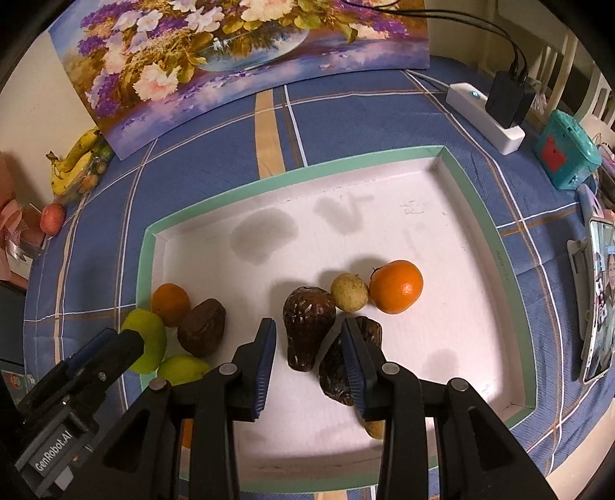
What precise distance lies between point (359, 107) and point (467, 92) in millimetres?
157

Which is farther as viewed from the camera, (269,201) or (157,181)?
(157,181)

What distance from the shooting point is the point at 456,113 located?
0.698ft

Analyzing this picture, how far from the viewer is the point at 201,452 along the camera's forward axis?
41mm

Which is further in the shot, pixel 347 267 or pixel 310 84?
pixel 310 84

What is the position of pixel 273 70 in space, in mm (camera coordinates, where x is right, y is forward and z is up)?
(-49, 258, 286)

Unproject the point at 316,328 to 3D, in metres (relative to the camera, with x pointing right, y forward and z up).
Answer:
(0.006, 0.134, -0.037)

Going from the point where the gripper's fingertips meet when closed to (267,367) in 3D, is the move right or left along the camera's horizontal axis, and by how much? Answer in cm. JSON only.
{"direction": "left", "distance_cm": 1.7}

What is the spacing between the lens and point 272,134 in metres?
0.231

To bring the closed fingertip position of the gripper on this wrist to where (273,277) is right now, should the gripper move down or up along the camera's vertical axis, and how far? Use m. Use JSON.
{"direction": "up", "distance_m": 0.027}

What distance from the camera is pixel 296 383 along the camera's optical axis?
0.491 feet

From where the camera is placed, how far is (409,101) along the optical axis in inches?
8.94

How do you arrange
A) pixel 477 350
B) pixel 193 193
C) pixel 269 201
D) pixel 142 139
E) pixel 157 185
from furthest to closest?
pixel 142 139
pixel 157 185
pixel 193 193
pixel 269 201
pixel 477 350

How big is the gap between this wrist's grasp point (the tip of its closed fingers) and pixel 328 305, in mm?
19

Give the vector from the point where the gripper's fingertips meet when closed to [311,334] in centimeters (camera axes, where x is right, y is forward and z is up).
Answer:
(0.2, 0.5, -0.5)

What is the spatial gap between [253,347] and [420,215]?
6.33 inches

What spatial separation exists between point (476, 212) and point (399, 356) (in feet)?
0.414

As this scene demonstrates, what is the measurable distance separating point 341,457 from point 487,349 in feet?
0.439

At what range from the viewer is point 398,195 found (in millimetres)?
184

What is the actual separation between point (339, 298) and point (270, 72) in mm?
335

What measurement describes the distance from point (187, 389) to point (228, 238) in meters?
0.148

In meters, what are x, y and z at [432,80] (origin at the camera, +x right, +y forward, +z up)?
(0.190, 0.234, 0.277)

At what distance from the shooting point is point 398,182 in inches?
7.41

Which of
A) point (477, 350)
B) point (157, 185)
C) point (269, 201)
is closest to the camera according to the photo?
point (477, 350)

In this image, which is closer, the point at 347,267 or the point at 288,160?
the point at 347,267

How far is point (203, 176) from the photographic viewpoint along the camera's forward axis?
232 millimetres

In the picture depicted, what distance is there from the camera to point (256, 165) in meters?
0.218
